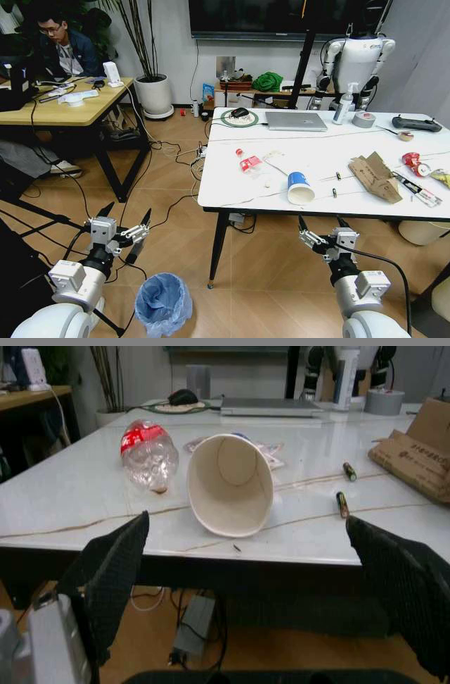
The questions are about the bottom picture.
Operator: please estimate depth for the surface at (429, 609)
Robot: 78 mm.
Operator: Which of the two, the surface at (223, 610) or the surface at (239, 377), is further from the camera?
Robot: The surface at (239, 377).
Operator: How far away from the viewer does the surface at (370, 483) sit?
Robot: 354 mm.
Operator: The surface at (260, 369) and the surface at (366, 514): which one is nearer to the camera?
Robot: The surface at (366, 514).
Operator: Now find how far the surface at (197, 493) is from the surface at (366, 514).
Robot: 217 mm.
